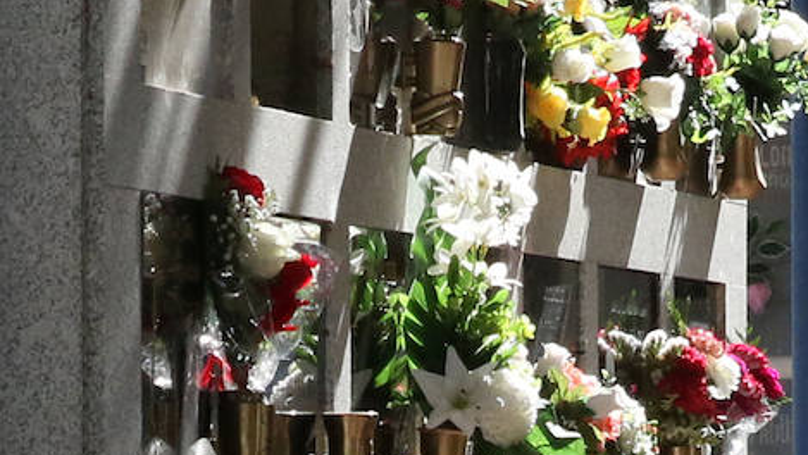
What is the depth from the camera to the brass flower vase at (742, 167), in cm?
1301.6
